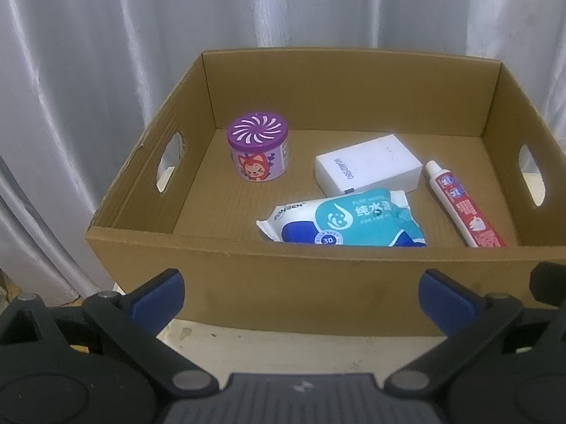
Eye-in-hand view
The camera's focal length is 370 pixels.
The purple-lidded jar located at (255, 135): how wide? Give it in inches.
My estimate is 2.3 inches.
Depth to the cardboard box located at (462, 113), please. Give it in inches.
About 16.5 inches.
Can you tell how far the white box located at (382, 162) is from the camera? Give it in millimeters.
Close to 370 millimeters.
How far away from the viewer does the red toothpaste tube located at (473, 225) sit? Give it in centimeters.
The camera is 33.4 centimeters from the red toothpaste tube located at (473, 225).
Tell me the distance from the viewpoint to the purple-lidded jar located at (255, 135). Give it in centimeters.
37.3 centimeters.
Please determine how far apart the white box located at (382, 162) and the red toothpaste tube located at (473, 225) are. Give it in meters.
It's about 0.113 meters.
